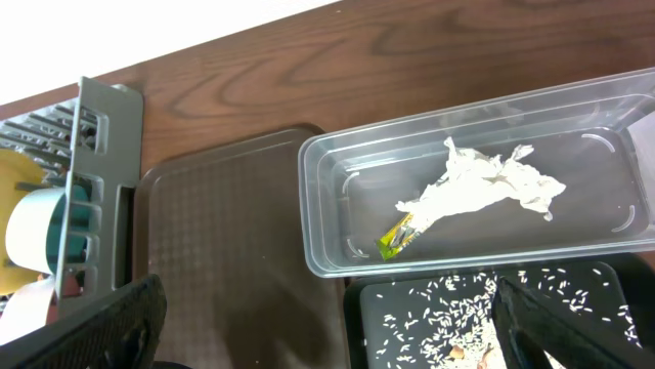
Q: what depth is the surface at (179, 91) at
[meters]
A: 0.527 meters.
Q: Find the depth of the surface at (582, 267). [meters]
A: The camera is 0.315 meters from the surface at (582, 267).
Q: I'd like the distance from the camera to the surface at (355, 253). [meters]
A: It's about 0.380 meters away.
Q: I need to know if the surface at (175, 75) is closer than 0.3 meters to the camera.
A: No
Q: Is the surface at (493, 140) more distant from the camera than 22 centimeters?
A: Yes
